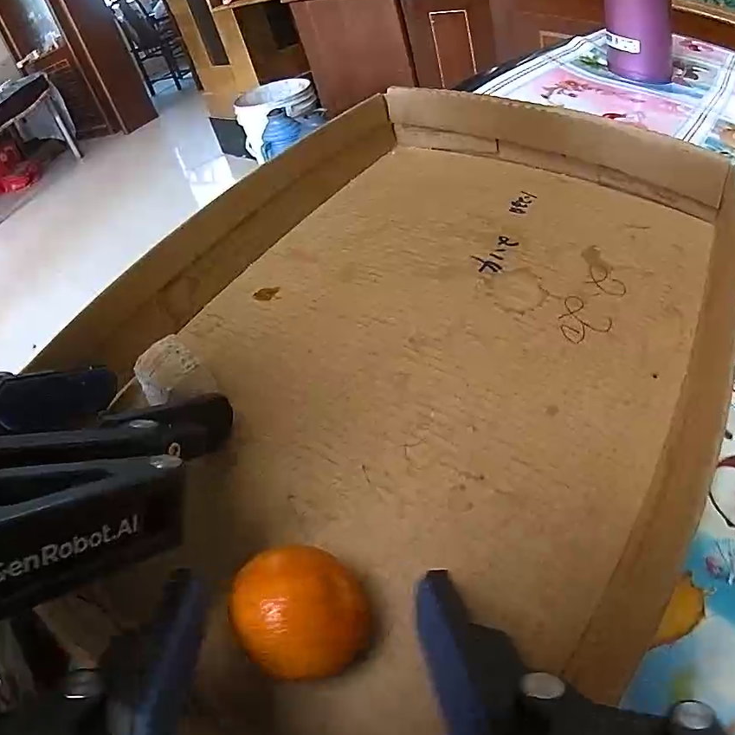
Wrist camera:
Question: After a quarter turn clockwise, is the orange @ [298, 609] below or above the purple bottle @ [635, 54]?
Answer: above

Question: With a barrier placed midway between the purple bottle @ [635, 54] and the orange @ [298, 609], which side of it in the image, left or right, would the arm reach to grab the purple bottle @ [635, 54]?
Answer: right

